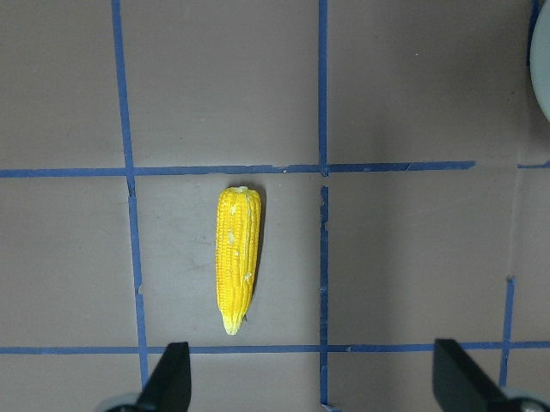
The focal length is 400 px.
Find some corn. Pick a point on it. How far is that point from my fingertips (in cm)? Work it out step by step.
Where the fingertips would meet: at (308, 349), depth ≈ 16.0 cm
Corn: at (239, 205), depth ≈ 46.1 cm
Ahead = object depth − fingertip depth = 46.1 − 16.0 = 30.1 cm
Right of the fingertips ≈ -5.8 cm
Down from the fingertips ≈ -5.8 cm
Distance = √(ahead² + right² + down²) = √(30.1² + (-5.8)² + (-5.8)²) = 31.2 cm
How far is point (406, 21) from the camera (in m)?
0.458
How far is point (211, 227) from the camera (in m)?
0.503
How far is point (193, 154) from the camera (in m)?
0.487
